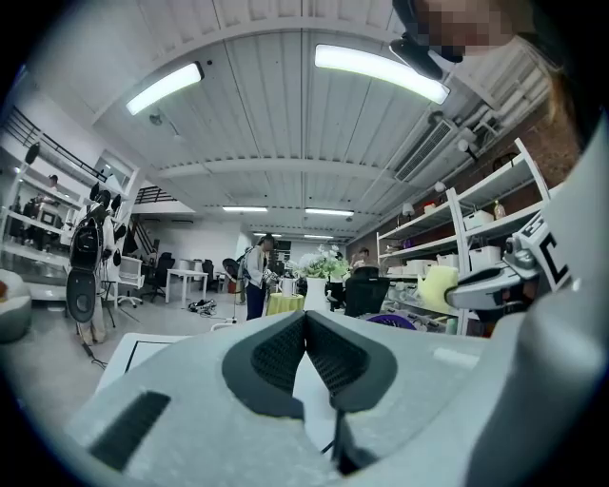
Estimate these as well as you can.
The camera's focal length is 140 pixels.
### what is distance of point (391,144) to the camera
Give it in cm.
173.1 centimeters.

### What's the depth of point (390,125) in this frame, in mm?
1431 millimeters.

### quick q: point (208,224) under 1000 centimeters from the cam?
Yes.

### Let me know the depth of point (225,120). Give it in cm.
147.7 centimeters.

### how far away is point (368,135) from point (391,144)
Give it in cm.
40.6 centimeters.

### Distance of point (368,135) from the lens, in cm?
167.1 centimeters.

